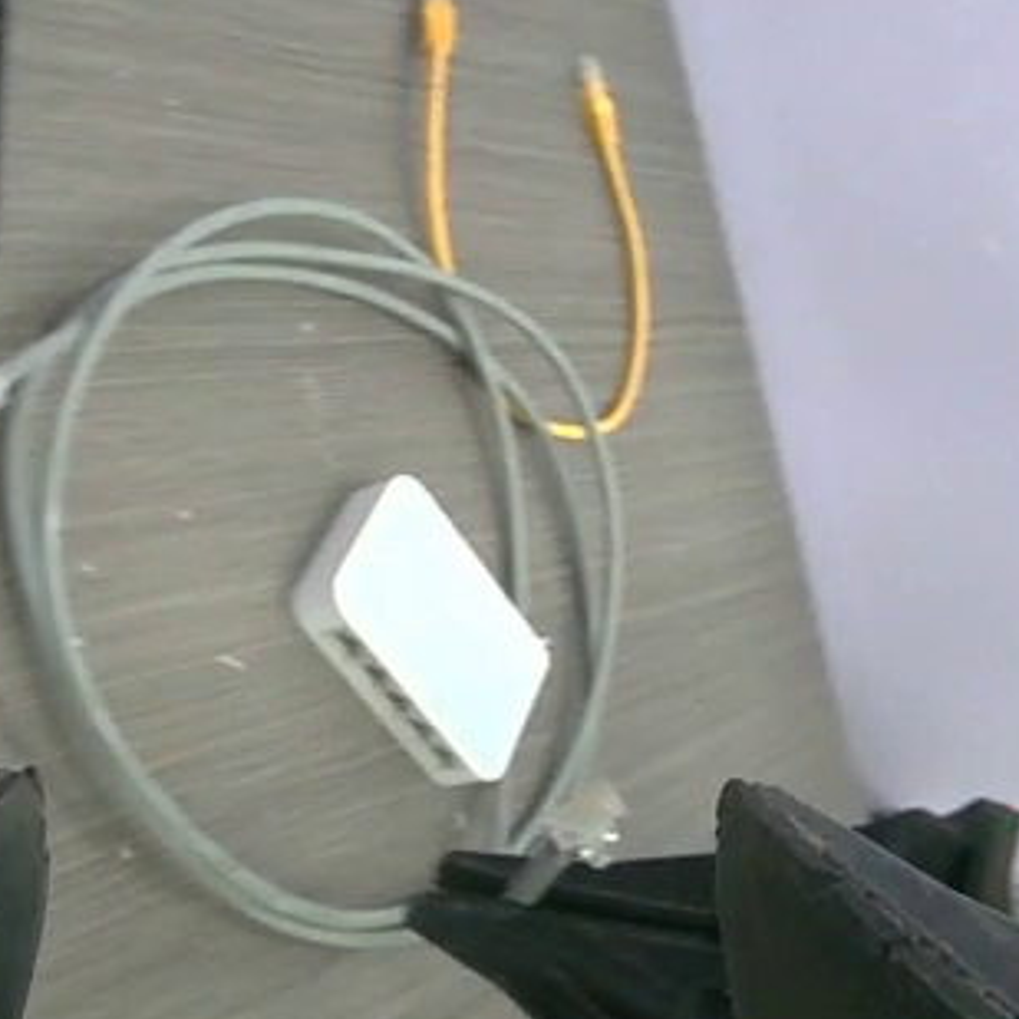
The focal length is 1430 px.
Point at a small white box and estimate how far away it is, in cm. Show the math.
Position in the image: (413, 621)
Edges: (337, 522), (513, 748)
Size in the image = sqrt((513 - 337)**2 + (748 - 522)**2) = 286 px
Actual size ~ 10.9 cm
Distance = focal length * actual size / size in the image = 1430 * 10.9 / 286 = 54.5 cm
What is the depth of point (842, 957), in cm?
10.3
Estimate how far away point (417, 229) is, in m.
0.588
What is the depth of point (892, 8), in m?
0.760
